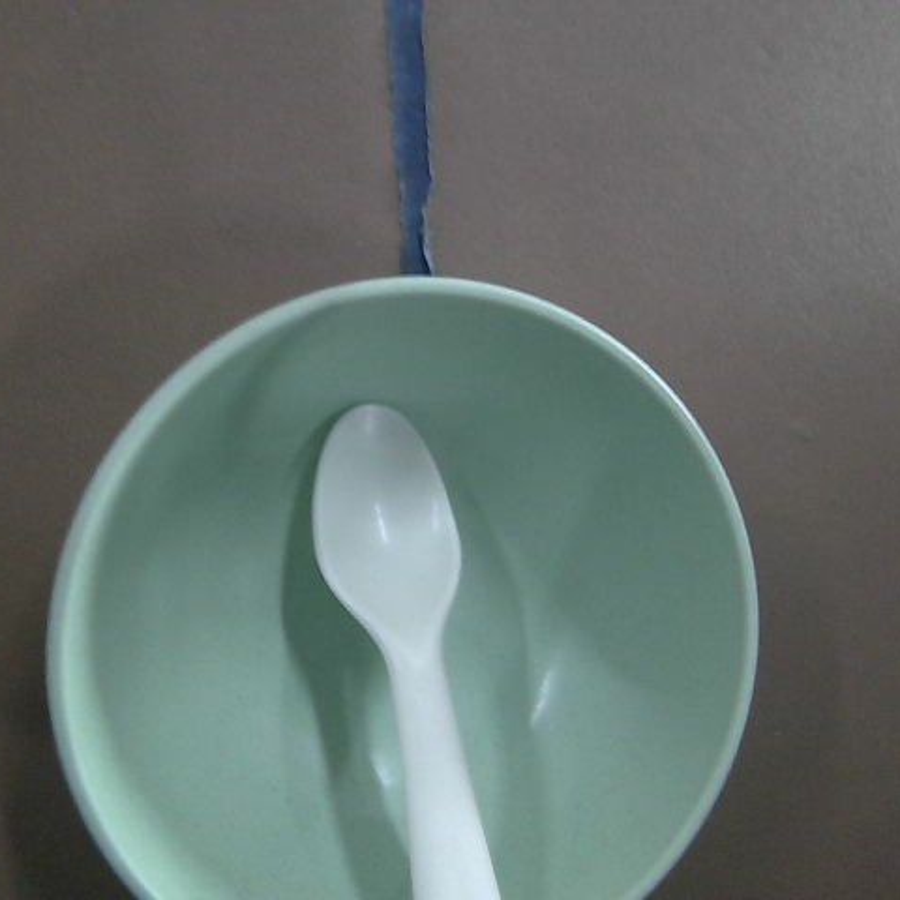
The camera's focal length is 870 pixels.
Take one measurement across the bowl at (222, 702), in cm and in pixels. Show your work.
Real span ≈ 13.3 cm
Edge pixels: (55, 588), (754, 588)
Span in pixels = 754 - 55 = 699 px
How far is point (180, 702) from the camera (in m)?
0.18
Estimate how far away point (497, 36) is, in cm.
21.8
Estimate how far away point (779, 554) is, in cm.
24.3
